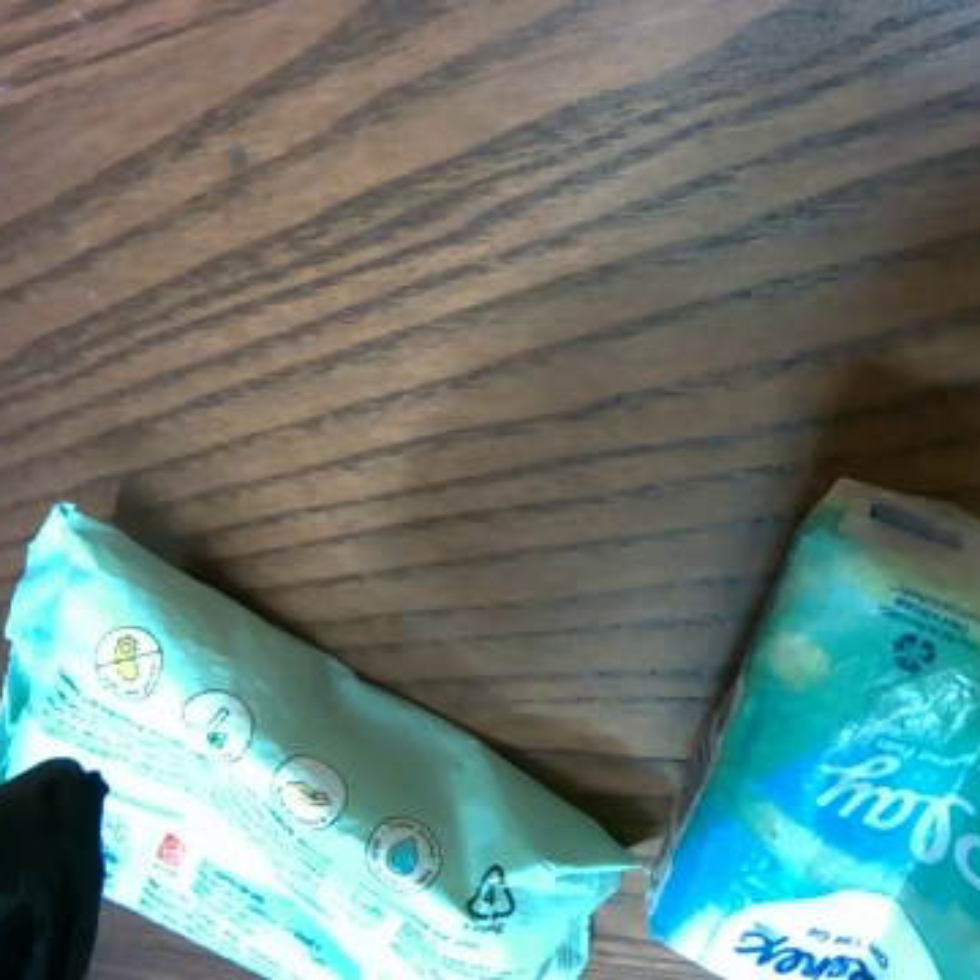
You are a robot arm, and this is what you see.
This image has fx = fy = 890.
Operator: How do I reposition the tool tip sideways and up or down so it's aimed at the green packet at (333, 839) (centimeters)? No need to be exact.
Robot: Left: 4 centimetres; down: 4 centimetres.
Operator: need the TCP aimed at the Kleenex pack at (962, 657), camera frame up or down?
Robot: Up.
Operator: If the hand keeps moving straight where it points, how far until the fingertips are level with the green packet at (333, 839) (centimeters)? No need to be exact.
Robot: About 4 centimetres.
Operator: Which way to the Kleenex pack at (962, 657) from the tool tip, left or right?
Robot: Right.
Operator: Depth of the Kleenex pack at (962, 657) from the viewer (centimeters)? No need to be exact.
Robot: About 10 centimetres.
